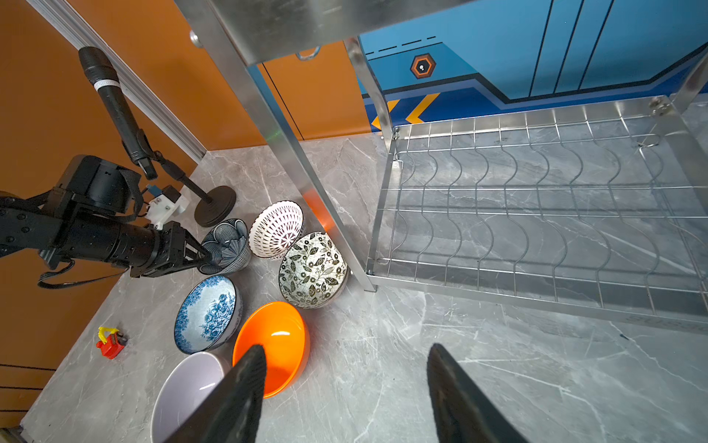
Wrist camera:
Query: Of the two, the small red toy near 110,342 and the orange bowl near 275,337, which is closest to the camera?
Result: The orange bowl
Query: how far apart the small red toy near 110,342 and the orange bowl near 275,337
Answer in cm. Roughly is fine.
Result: 38 cm
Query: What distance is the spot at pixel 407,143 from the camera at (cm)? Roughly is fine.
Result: 46 cm
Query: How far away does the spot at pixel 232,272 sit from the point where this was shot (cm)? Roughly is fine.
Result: 49 cm
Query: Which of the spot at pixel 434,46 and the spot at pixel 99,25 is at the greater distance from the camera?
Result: The spot at pixel 99,25
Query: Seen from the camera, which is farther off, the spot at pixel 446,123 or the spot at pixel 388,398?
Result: The spot at pixel 446,123
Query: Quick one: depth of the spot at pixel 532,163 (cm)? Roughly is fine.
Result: 41 cm
